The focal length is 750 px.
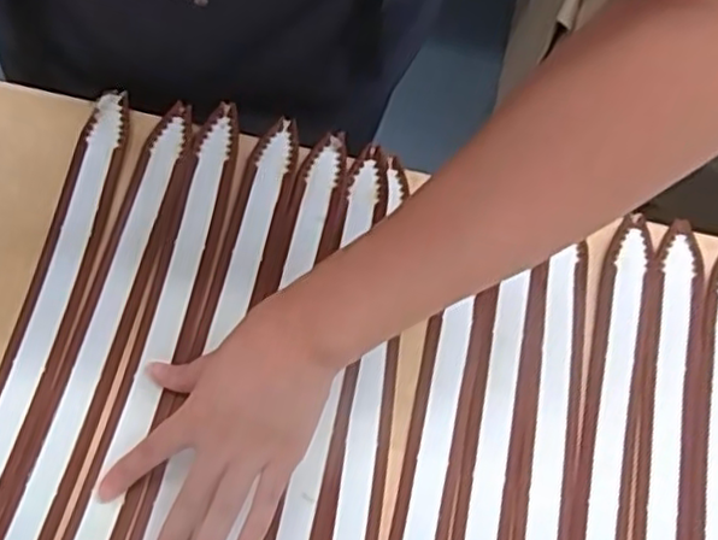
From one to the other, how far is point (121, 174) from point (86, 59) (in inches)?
3.24

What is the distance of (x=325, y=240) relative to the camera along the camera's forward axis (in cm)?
53.2

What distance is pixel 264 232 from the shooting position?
0.525 metres

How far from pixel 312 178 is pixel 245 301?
0.341 ft

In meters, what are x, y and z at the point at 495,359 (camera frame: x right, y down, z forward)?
(0.088, 0.063, 0.524)

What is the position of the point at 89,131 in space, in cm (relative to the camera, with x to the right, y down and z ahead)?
(-19.1, -9.7, 52.2)

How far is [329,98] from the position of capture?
0.591m

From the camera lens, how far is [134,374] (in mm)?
464

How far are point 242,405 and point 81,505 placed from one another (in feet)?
0.413

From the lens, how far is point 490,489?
488 mm

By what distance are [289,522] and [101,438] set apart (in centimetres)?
13.0

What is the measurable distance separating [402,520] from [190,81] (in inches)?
13.29

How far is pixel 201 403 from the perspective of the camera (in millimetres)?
418

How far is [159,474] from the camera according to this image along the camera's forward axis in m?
0.442

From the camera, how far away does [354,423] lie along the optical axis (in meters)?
0.483

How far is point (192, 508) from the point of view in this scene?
41.0 centimetres

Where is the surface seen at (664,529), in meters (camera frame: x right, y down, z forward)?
(0.190, 0.168, 0.503)

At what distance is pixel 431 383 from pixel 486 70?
1.179 metres
